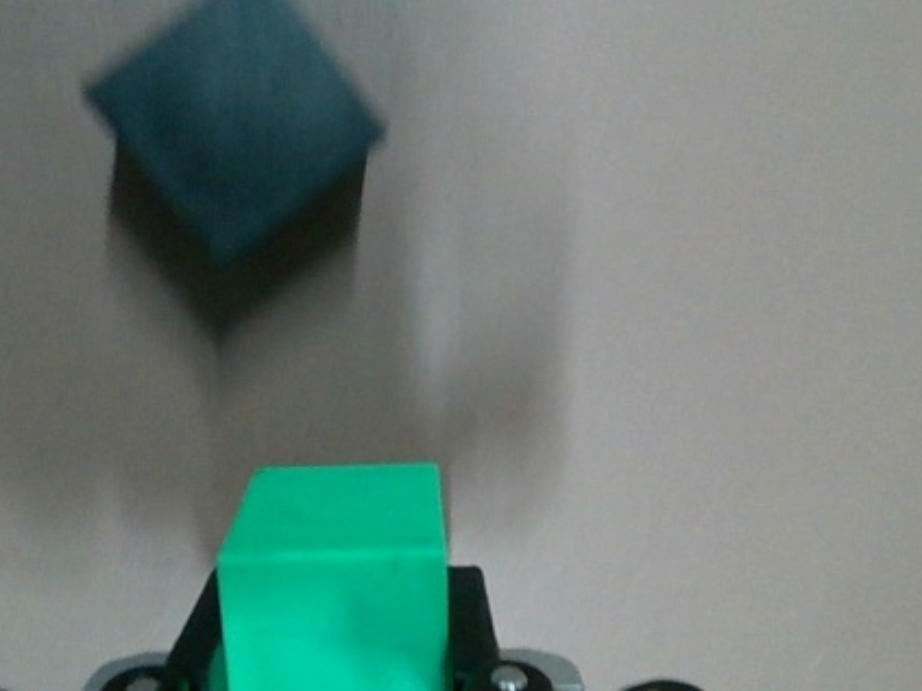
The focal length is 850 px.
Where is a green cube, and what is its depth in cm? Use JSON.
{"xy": [336, 609], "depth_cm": 12.5}
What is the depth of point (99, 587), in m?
0.166
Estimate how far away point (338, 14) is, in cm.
16.3
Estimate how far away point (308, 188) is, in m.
0.138
